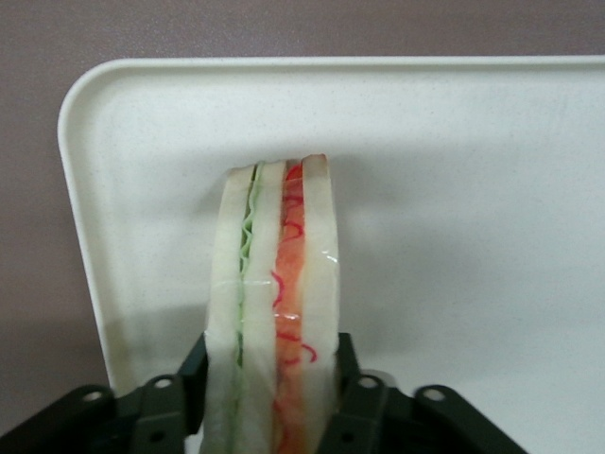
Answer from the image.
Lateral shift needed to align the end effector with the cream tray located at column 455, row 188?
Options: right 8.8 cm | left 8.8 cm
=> right 8.8 cm
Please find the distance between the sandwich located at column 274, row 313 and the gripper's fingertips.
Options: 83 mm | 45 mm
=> 45 mm
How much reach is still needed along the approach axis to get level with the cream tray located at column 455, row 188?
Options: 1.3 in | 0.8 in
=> 1.3 in
